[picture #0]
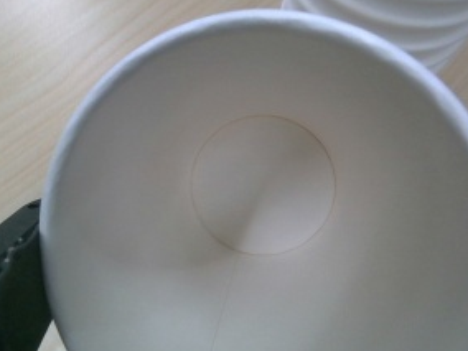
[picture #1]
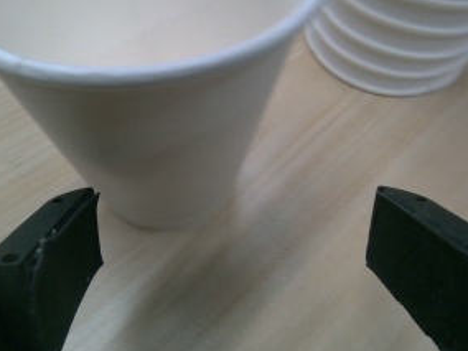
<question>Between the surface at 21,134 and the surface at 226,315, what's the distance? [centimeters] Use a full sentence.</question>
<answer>As the crow flies, the surface at 21,134 to the surface at 226,315 is 12.6 cm.</answer>
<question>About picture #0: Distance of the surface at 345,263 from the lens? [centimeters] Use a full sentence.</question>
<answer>The depth of the surface at 345,263 is 8.7 cm.</answer>
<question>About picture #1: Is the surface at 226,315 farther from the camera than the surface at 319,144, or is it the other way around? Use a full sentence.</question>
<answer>Out of the surface at 226,315 and the surface at 319,144, the one further from the camera is the surface at 319,144.</answer>
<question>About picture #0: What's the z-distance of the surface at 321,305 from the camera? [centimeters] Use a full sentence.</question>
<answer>From the look of it, the surface at 321,305 is 8.4 cm from the camera.</answer>
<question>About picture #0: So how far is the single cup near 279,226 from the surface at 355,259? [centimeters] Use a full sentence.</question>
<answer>The single cup near 279,226 and the surface at 355,259 are 2.4 cm apart.</answer>
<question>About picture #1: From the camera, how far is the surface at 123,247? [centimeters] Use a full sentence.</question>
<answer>The surface at 123,247 is at a depth of 13.8 cm.</answer>
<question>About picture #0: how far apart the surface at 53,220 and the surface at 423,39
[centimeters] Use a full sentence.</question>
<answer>The vector from the surface at 53,220 to the surface at 423,39 has a length of 15.6 cm.</answer>
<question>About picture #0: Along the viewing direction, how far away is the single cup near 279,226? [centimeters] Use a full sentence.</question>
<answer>The distance from the camera to the single cup near 279,226 comes out to 10.3 cm.</answer>
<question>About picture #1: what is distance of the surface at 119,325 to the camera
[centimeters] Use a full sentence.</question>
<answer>The camera sees the surface at 119,325 at a depth of 12.3 cm.</answer>
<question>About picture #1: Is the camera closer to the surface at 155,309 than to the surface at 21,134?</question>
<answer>yes</answer>
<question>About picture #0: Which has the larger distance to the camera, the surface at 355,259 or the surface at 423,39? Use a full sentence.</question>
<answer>Looking at the surface at 355,259 and the surface at 423,39, the one further back is the surface at 423,39.</answer>
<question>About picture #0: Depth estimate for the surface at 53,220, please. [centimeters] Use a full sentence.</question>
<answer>The surface at 53,220 has a depth from the camera of 6.1 cm.</answer>
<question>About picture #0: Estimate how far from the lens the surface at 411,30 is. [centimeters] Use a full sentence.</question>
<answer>Relative to the camera, the surface at 411,30 sits at a depth of 14.8 cm.</answer>
